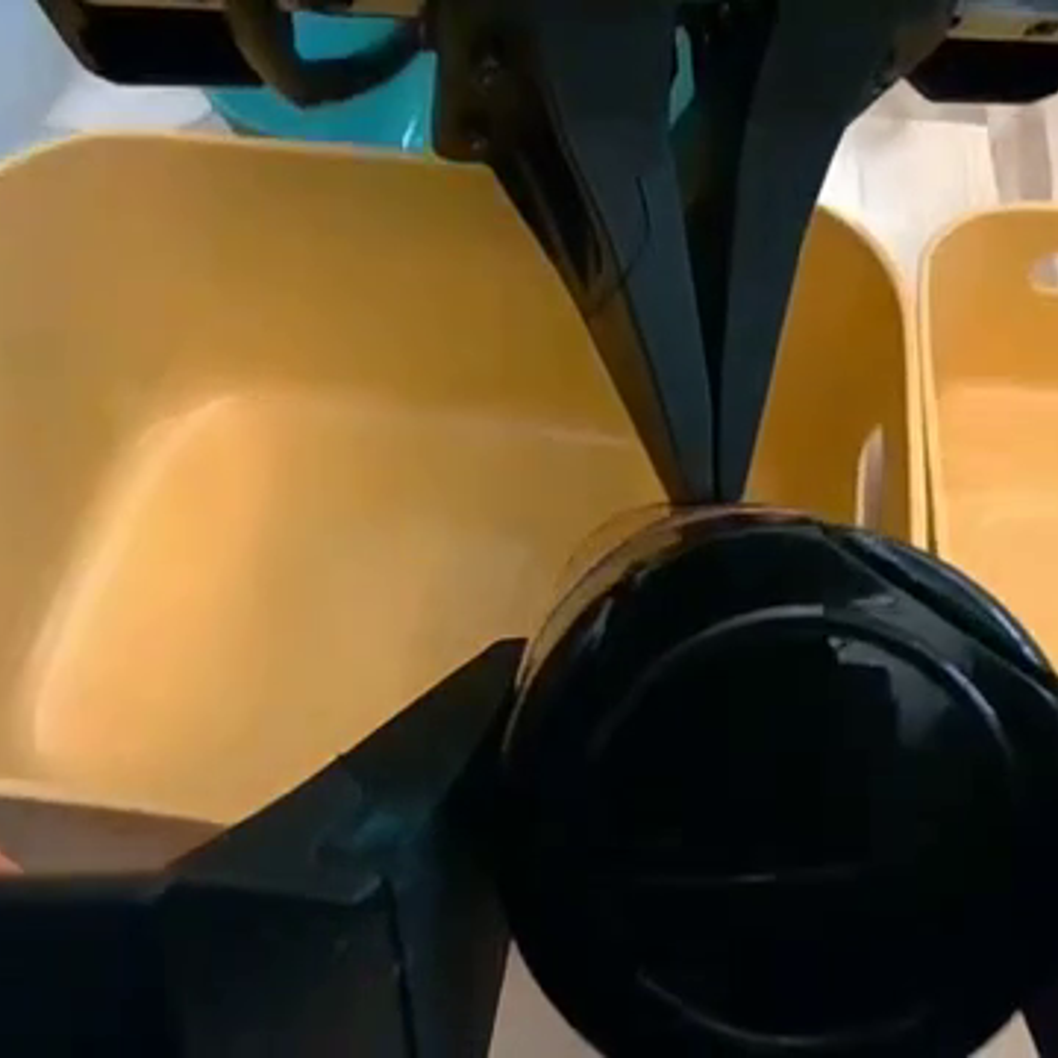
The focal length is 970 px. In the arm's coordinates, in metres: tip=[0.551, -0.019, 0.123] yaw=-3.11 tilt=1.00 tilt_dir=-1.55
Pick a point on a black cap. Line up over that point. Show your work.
Black cap: at (783, 768)
Where the gripper would land: (726, 693)
Offset right in the image ≈ 0.000 m
Offset up in the image ≈ -0.021 m
Image right, in the arm's axes = (cos(yaw), sin(yaw)) = (cos(-3.11), sin(-3.11)) = (-1.000, -0.032)
Image up, in the arm's axes = (-sin(yaw), cos(yaw)) = (0.032, -1.000)
Move = offset right × image right + offset up × image up = 0.000 × (-1.000, -0.032) + (-0.021) × (0.032, -1.000) = (-0.001, 0.021) m
Goal = tip + move = (0.551, -0.019) + (-0.001, 0.021) = (0.550, 0.002) m
Distance to move = √((-0.001)² + 0.021²) = 0.021 m
Lined up before moving (within 0.02 m)? 0.021 ≥ 0.02, so no
